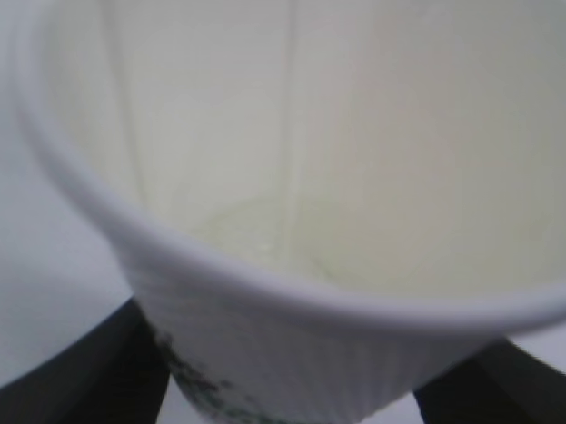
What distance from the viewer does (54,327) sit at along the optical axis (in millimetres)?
207

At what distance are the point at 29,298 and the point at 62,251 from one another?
29 millimetres

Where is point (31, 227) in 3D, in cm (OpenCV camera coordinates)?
(-13.6, 0.8, 24.4)

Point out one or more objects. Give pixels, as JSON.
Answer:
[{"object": "little water", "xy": [253, 229]}, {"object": "cup", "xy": [290, 357]}]

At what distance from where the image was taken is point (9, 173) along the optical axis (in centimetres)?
27.0

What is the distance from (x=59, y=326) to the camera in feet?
0.681

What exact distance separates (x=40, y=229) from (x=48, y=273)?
1.25 inches

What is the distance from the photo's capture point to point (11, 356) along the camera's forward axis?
0.196 metres

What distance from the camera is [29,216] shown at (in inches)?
9.81

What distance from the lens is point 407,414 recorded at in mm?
192

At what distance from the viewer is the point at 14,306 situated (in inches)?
8.35

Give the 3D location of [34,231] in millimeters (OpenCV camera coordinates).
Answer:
(-134, 11, 242)

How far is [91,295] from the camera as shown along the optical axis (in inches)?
8.63
